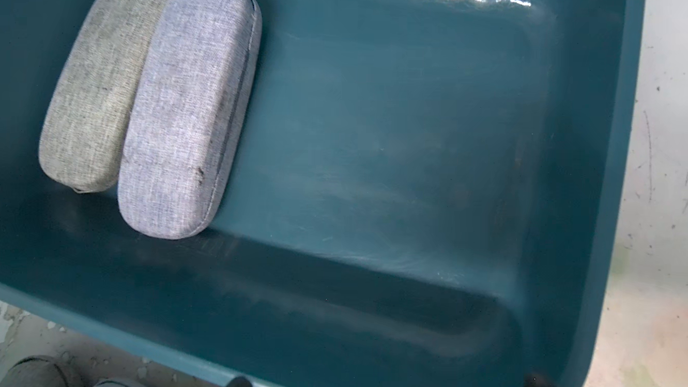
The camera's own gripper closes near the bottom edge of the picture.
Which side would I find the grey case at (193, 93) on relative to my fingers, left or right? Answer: Left.
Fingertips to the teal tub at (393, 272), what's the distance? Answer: About 11.7 centimeters.
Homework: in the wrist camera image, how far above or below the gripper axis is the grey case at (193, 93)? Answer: Up 4.1 centimeters.
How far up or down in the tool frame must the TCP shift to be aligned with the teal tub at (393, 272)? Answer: Down 5.1 centimeters.
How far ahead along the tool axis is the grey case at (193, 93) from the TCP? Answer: About 14.7 centimeters.
